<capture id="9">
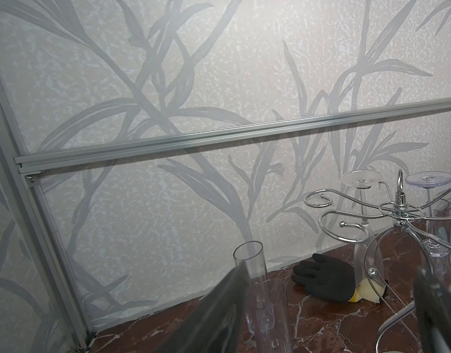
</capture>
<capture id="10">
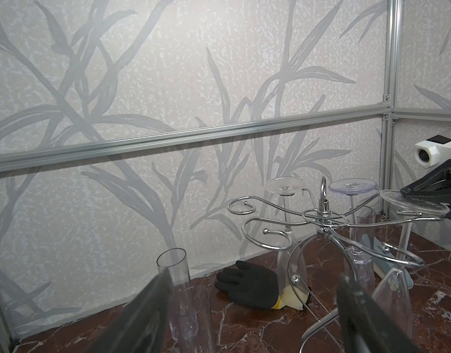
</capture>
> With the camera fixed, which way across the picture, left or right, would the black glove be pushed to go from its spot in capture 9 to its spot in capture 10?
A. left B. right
A.
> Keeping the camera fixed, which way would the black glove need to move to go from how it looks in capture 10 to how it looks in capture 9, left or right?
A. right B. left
A.
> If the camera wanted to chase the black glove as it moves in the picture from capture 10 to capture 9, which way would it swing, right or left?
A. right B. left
A.
